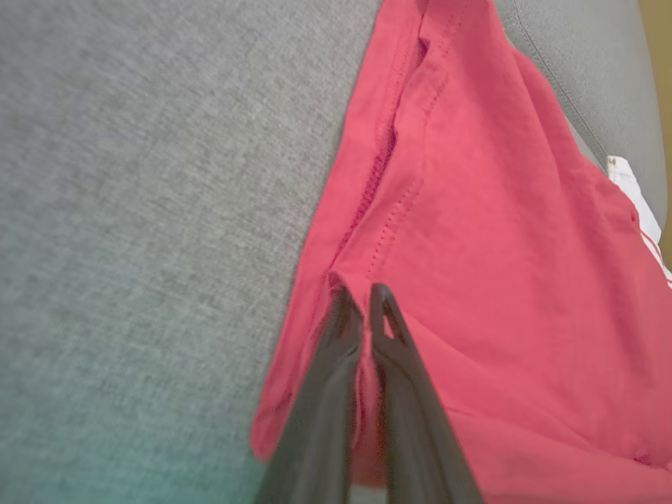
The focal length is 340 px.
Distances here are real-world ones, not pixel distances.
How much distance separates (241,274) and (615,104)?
594 mm

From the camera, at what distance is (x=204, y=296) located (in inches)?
3.29

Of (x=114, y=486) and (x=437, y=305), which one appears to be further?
(x=437, y=305)

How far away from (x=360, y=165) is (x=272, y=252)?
0.143 feet

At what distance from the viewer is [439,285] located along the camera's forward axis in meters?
0.12

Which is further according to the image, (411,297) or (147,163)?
(411,297)

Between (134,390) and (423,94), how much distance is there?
0.454 ft

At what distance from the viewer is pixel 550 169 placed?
16.2 cm

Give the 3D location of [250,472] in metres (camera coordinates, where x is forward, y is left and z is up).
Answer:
(0.081, 0.021, -0.053)

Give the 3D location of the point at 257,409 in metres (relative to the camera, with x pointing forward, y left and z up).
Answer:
(0.084, 0.019, -0.039)

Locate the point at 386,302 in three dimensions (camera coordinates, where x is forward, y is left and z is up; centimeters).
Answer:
(9.3, -1.4, -1.4)

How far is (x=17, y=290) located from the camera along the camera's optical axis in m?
0.07

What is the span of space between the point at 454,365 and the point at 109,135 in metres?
0.12

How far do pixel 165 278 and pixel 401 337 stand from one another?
57 mm

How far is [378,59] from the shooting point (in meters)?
0.13

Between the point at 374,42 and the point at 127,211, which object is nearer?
the point at 127,211

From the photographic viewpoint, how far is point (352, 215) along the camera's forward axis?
0.362 feet

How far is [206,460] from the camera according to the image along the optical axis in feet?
0.25

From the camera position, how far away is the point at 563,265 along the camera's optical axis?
162mm

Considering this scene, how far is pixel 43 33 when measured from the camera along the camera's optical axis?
7.7 cm

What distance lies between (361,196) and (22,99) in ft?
0.28

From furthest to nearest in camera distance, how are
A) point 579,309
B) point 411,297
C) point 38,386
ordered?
point 579,309 → point 411,297 → point 38,386

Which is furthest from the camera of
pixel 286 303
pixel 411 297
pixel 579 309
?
pixel 579 309
